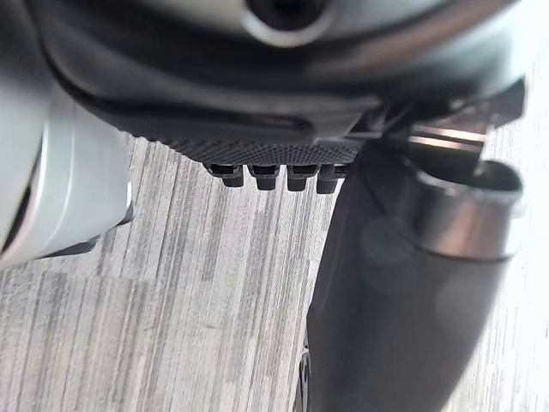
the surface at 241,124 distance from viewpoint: 0.059 m
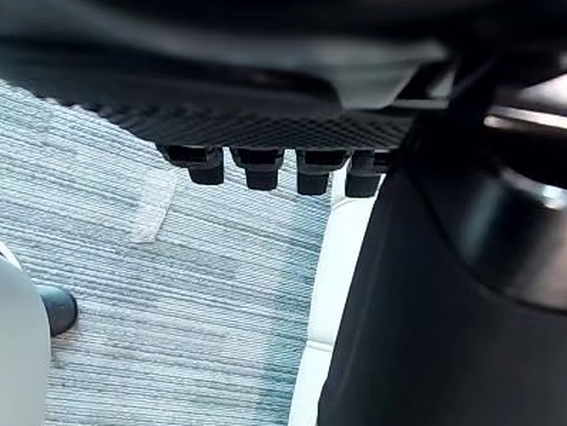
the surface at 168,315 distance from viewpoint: 0.570 m
